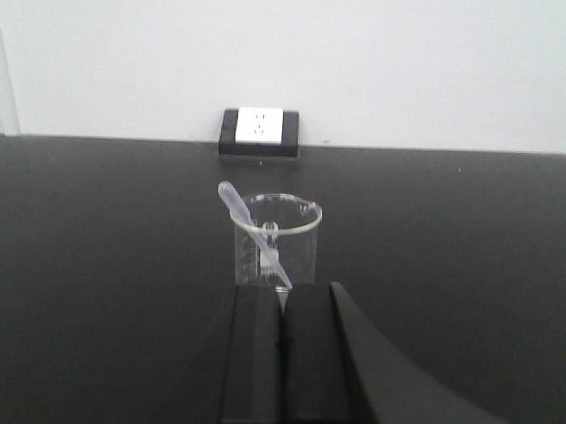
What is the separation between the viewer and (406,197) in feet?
2.13

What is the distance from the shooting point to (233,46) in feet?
2.67

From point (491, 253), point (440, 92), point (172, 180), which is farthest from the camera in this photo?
point (440, 92)

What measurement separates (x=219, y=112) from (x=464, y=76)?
1.502 feet

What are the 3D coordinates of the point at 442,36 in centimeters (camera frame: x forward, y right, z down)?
(79.0, 28.1, -31.1)

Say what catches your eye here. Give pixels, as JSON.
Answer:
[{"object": "dropper", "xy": [251, 224]}]

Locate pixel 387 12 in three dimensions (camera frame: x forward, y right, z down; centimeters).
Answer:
(77.7, 18.2, -34.8)

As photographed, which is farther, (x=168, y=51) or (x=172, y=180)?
(x=168, y=51)

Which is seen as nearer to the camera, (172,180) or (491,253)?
(491,253)

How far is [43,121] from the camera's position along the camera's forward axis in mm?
894

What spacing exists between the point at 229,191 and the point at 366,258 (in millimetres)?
208

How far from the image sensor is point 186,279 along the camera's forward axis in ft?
1.47

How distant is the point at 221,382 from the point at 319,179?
64.1 centimetres

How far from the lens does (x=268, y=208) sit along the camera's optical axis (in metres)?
0.40

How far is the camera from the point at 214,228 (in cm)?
54.3

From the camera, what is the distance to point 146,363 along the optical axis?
0.34 m

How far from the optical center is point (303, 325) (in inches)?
3.84

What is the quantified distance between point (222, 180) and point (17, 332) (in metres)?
0.38
